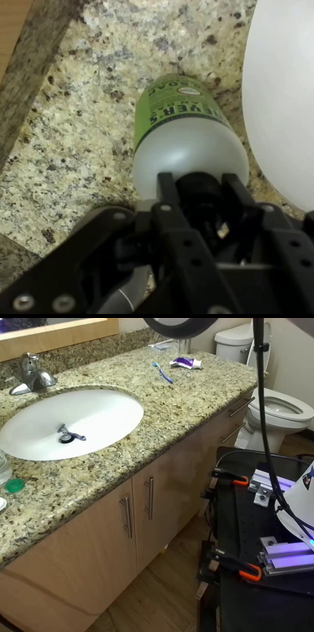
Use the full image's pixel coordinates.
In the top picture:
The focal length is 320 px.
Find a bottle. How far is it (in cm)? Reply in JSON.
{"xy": [186, 143], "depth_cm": 16.7}
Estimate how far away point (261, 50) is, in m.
0.262
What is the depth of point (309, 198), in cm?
30.5
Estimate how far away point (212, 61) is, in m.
0.269
